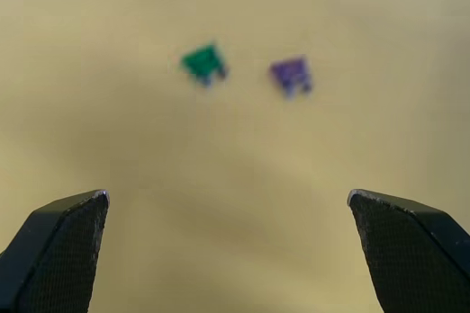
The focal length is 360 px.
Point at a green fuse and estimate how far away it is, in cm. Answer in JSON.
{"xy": [203, 62], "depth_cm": 18.5}
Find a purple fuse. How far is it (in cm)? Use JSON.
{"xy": [291, 73], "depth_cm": 18.6}
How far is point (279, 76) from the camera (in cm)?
18.5
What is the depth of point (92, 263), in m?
0.089
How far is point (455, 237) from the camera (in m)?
0.068
